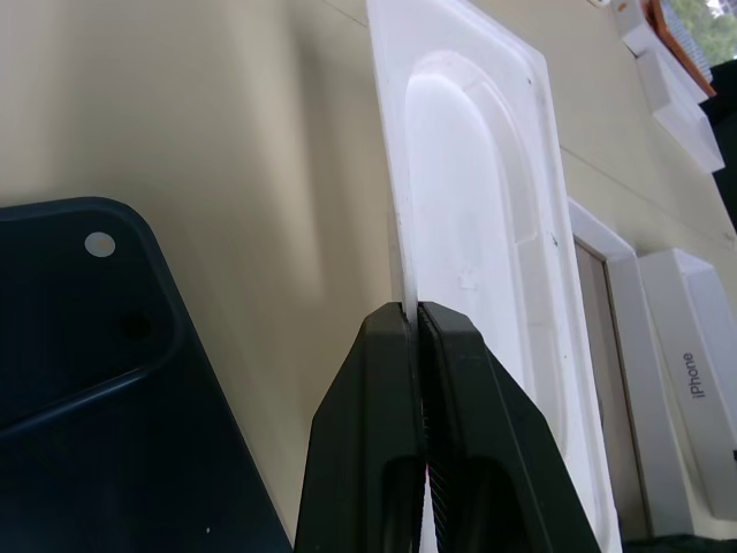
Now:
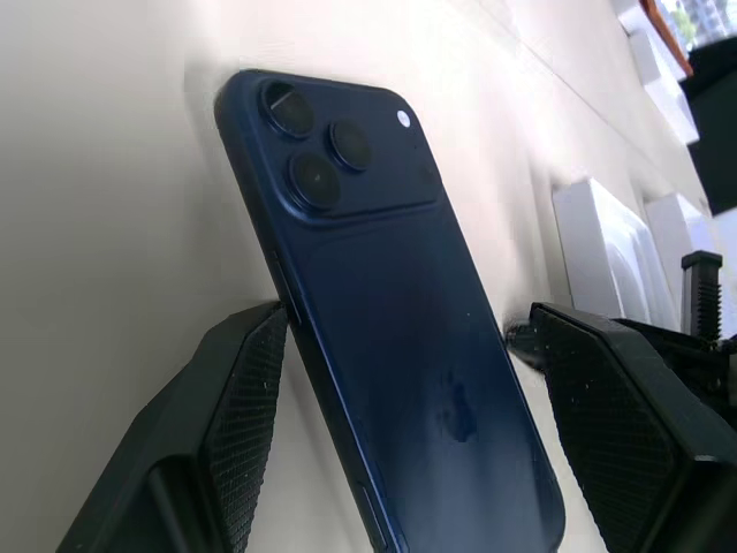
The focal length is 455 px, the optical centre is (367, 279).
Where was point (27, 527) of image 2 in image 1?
out of view
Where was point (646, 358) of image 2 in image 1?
on the gripper
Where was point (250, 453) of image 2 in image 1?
on the gripper
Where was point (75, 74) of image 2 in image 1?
out of view
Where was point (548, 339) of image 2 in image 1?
on the gripper
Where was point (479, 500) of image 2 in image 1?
out of view
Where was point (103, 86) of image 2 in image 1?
out of view
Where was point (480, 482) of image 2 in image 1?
out of view
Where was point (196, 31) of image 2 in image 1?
out of view
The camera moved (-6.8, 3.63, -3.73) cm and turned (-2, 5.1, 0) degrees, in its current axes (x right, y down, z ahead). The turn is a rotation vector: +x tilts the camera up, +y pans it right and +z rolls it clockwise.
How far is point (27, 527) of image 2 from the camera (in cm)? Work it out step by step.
Match in image 1: out of view, so can't triangulate
Estimated depth ≈ 6.5 cm
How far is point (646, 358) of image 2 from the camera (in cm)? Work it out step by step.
Match in image 1: it moves with the camera, so can't triangulate
Estimated depth ≈ 7.1 cm
